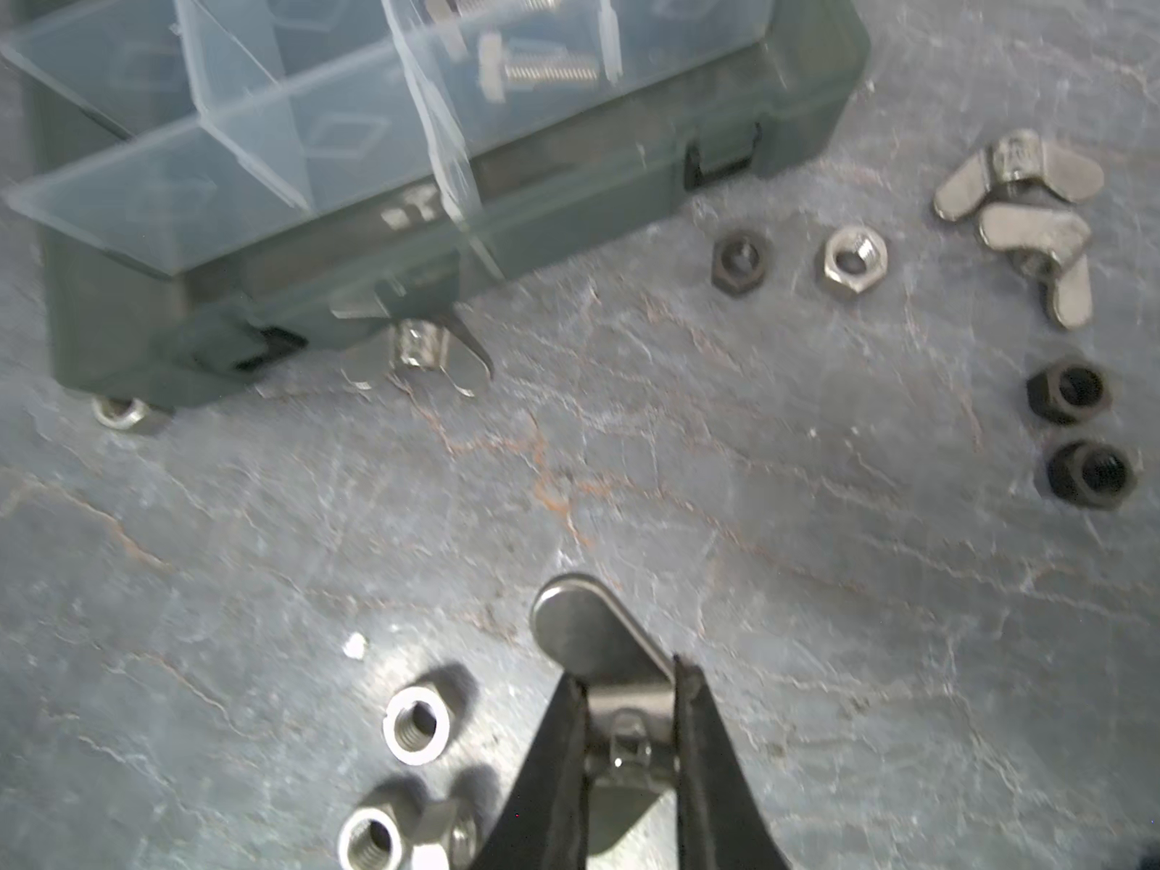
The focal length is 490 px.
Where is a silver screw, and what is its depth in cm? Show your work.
Location: (504, 67)
Endpoints: (479, 67), (601, 67)
Apparent size = 601 - 479 = 122 px
Actual size ≈ 4.9 cm
Depth = focal length · actual size / apparent size = 490 · 4.9 / 122 = 19.7 cm
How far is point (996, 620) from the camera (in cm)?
17.5
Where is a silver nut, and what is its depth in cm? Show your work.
Location: (856, 249)
Endpoints: (855, 225), (855, 297)
Apparent size = 297 - 225 = 72 px
Actual size ≈ 2.7 cm
Depth = focal length · actual size / apparent size = 490 · 2.7 / 72 = 18.4 cm
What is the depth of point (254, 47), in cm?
20.8
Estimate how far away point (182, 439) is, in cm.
21.3
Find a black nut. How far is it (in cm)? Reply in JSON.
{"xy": [1069, 391], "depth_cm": 18.0}
